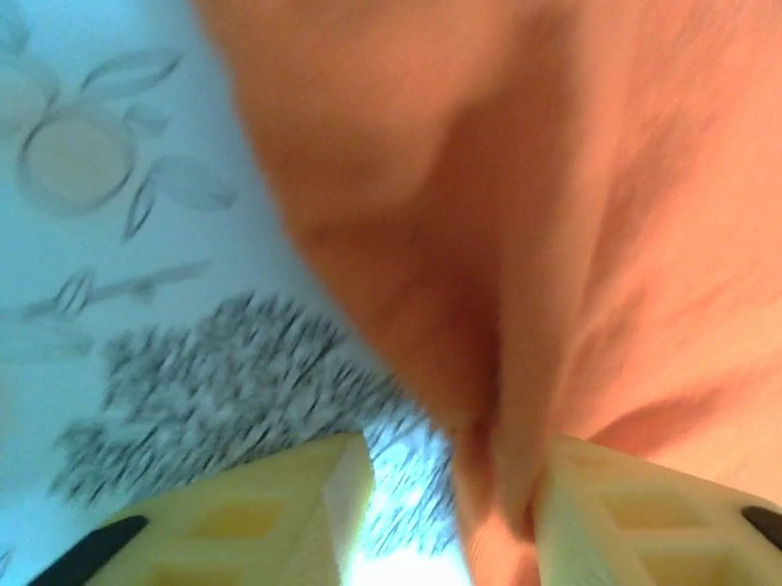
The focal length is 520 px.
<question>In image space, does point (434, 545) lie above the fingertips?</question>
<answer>No.</answer>
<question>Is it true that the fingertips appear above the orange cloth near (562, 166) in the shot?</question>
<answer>No.</answer>
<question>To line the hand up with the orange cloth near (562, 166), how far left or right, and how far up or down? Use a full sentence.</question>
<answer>For a straight-on approach to the orange cloth near (562, 166), shift the end effector 19 mm to the right and 50 mm up.</answer>
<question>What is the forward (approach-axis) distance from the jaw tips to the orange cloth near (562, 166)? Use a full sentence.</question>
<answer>The orange cloth near (562, 166) lies ahead of the gripper tips, along the gripper axis, by 12 mm.</answer>
